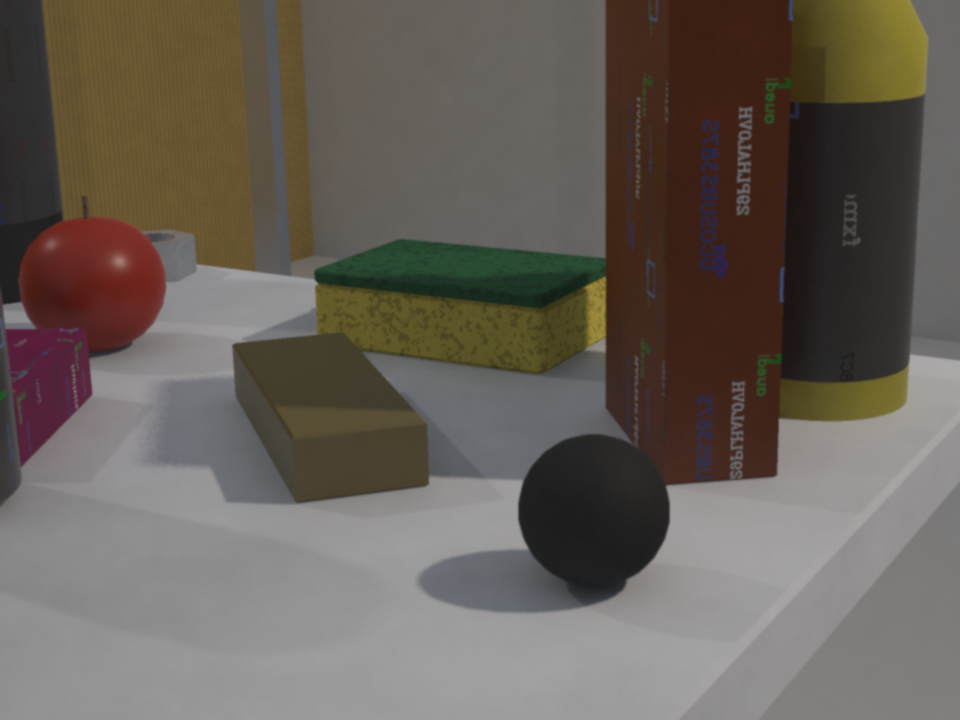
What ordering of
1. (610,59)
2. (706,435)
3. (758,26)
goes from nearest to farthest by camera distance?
(758,26), (706,435), (610,59)

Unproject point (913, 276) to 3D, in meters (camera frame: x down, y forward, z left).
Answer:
(-0.031, 0.577, -0.162)

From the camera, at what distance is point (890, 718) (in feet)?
6.956

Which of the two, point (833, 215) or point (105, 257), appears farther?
point (105, 257)

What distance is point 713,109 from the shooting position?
0.479 meters

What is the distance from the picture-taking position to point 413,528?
0.481m

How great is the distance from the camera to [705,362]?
1.647 feet

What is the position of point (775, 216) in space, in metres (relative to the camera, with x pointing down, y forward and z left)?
(-0.046, 0.492, -0.094)

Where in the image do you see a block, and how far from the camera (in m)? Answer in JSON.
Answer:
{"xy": [329, 417], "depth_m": 0.515}

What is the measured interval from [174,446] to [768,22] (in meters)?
0.256

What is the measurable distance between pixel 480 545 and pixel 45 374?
19.4 cm

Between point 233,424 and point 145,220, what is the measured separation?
3.968m

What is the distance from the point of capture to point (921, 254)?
3904 mm

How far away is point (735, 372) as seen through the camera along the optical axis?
504mm

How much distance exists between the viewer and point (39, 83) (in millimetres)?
768

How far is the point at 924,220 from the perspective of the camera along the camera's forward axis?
3.878 m

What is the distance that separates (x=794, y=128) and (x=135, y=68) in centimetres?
399.2

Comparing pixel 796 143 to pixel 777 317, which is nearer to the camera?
pixel 777 317
